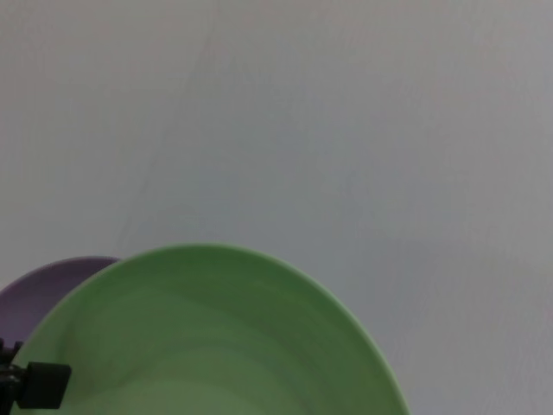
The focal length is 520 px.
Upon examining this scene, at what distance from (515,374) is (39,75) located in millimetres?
641

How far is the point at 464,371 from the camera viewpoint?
0.51 metres

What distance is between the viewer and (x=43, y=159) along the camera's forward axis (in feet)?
2.10

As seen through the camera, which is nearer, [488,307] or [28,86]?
[488,307]

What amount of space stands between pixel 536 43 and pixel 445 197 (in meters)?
0.20

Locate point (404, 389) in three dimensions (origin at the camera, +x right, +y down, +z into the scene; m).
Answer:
(0.120, 0.177, 0.515)

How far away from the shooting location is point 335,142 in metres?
0.59

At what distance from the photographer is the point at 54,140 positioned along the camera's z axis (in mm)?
643

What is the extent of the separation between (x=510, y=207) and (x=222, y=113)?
335 mm

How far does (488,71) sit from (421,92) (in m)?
0.07

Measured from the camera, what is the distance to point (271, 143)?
0.60 m

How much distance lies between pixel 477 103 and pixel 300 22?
0.23 m

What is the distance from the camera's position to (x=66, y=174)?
0.63 m

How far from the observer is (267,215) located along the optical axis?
583 mm

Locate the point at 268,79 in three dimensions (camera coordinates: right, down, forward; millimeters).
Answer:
(-17, -154, 624)

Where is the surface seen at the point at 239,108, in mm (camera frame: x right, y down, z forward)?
(-51, -119, 622)

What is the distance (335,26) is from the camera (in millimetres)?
623

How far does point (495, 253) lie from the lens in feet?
1.73

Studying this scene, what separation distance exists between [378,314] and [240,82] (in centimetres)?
31.3

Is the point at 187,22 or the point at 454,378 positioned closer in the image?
the point at 454,378
